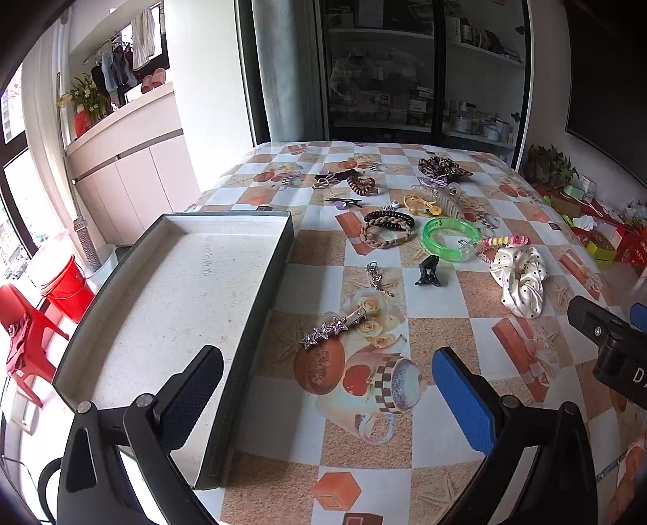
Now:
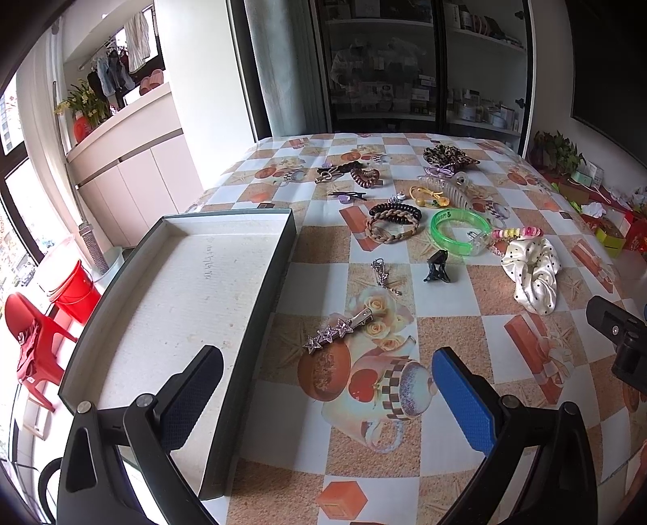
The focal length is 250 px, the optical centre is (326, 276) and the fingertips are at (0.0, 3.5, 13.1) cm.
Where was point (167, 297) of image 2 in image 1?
[164, 292]
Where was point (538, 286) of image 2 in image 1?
[525, 291]
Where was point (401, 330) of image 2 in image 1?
[393, 329]
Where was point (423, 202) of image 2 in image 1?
[416, 211]
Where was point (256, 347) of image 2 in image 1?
[254, 343]
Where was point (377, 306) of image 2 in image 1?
[371, 306]
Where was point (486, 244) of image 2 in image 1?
[476, 252]
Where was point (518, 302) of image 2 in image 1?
[505, 306]
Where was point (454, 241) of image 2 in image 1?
[445, 248]
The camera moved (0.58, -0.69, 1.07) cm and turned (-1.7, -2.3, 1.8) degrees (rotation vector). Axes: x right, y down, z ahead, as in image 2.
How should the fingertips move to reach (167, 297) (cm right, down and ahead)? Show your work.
Same point in image 1: (164, 292)
Lens distortion: large, but it mostly cancels out here
Corrected for the turn = (164, 292) rotated by (1.7, 2.3, -1.8) degrees = (179, 289)
Parallax in x = 179 - 167 = 12 px
Pixels from centre = 179 - 326 = -147 px
Depth = (focal length * move right - pixels from centre * move ahead) / parallax = (250 * 0.58 - (-147) * 1.07) / 12 = (145 - (-157.29)) / 12 = 302.29 / 12 = 25.2 cm
Right of the camera: about -18.9 cm
Down from the camera: about 2.4 cm
Offset = (right, down, depth) - fingertips = (-18.9, 2.4, 25.2) - (0.0, 3.5, 13.1) = (-18.9, -1.1, 12.1) cm
Is that point where the fingertips would close? no
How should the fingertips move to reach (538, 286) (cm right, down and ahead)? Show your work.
Same point in image 1: (525, 291)
Lens distortion: too large to triangulate
Depth by eye: about 18.1 cm
Right of the camera: about 21.0 cm
Down from the camera: about 1.0 cm
Offset = (right, down, depth) - fingertips = (21.0, 1.0, 18.1) - (0.0, 3.5, 13.1) = (21.0, -2.5, 5.0) cm
Is that point where the fingertips would close? no
